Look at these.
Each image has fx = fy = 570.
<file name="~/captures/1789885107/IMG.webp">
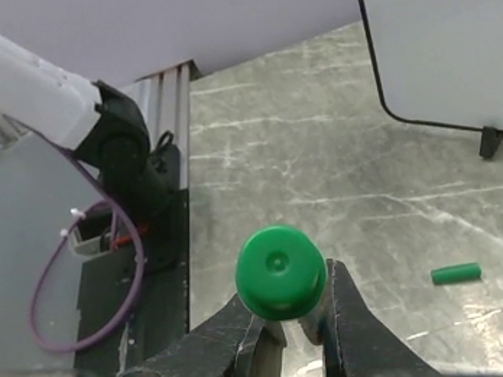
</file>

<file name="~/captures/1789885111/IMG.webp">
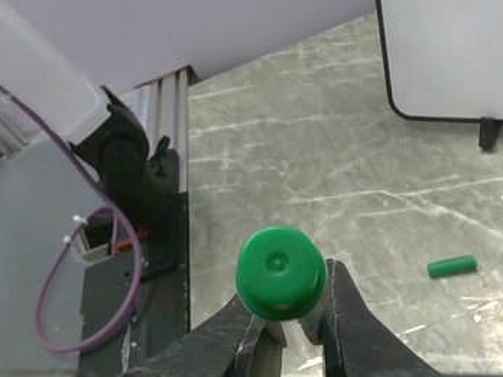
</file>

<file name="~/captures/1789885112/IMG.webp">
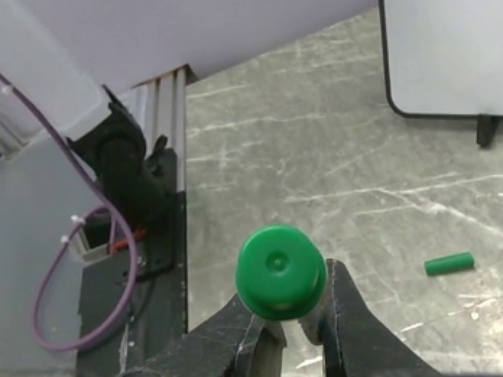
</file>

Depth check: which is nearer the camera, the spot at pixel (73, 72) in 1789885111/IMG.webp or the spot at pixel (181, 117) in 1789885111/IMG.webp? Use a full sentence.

Out of the spot at pixel (73, 72) in 1789885111/IMG.webp and the spot at pixel (181, 117) in 1789885111/IMG.webp, closest to the camera is the spot at pixel (73, 72) in 1789885111/IMG.webp.

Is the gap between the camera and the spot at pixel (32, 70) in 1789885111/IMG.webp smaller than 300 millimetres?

no

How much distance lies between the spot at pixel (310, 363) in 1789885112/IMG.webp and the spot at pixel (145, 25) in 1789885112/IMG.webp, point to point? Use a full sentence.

The spot at pixel (145, 25) in 1789885112/IMG.webp lies at a distance from the spot at pixel (310, 363) in 1789885112/IMG.webp of about 579 millimetres.

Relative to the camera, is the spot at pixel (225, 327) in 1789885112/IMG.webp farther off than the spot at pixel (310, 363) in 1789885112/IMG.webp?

no

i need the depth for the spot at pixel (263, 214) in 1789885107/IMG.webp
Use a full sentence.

The z-distance from the camera to the spot at pixel (263, 214) in 1789885107/IMG.webp is 617 millimetres.

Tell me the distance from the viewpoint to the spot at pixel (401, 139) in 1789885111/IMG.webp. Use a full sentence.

The distance from the camera to the spot at pixel (401, 139) in 1789885111/IMG.webp is 610 millimetres.

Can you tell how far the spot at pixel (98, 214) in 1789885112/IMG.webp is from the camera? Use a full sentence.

As far as I can tell, the spot at pixel (98, 214) in 1789885112/IMG.webp is 724 millimetres from the camera.

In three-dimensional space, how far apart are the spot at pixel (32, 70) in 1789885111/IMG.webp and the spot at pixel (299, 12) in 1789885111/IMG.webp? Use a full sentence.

The segment joining the spot at pixel (32, 70) in 1789885111/IMG.webp and the spot at pixel (299, 12) in 1789885111/IMG.webp has a length of 435 millimetres.

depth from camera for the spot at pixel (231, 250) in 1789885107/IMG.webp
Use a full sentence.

The estimated depth of the spot at pixel (231, 250) in 1789885107/IMG.webp from the camera is 599 millimetres.

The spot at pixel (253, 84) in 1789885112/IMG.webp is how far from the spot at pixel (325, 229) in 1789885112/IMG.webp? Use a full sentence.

In the real scene, the spot at pixel (325, 229) in 1789885112/IMG.webp and the spot at pixel (253, 84) in 1789885112/IMG.webp are separated by 304 millimetres, point to point.

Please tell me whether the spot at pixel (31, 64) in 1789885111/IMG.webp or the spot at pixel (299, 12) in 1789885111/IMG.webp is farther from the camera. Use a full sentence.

Of the two, the spot at pixel (31, 64) in 1789885111/IMG.webp and the spot at pixel (299, 12) in 1789885111/IMG.webp, the farther is the spot at pixel (299, 12) in 1789885111/IMG.webp.

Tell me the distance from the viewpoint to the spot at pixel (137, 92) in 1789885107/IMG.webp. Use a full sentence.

The distance between the lens and the spot at pixel (137, 92) in 1789885107/IMG.webp is 890 millimetres.

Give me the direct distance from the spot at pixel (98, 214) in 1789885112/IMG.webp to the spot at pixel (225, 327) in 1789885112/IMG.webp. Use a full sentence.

The real-world distance between the spot at pixel (98, 214) in 1789885112/IMG.webp and the spot at pixel (225, 327) in 1789885112/IMG.webp is approximately 649 millimetres.

